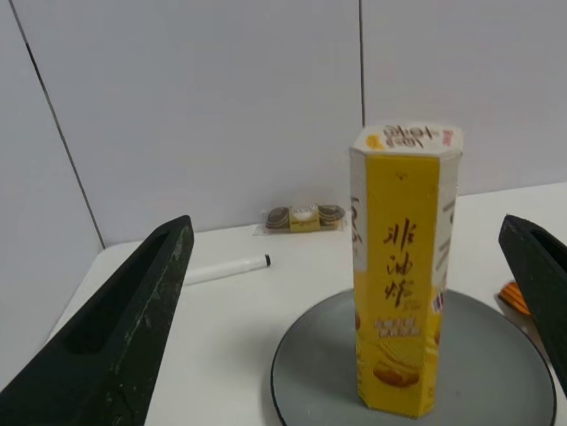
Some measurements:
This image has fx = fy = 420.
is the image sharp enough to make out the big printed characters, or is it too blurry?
It's a bit soft, but the large dark characters are still readable.
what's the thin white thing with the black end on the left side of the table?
It looks like a marker pen.
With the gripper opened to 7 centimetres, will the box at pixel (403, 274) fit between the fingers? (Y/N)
Y
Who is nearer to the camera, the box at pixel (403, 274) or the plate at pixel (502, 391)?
The box
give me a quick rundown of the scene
A tall yellow and white carton stands on a round grey plate on a white table, between two dark gripper fingers. Behind it are a white pen-like stick with a black end and a clear packet of brown round items with a yellow label. White panels form the backdrop, and something orange is partly hidden by the right finger.
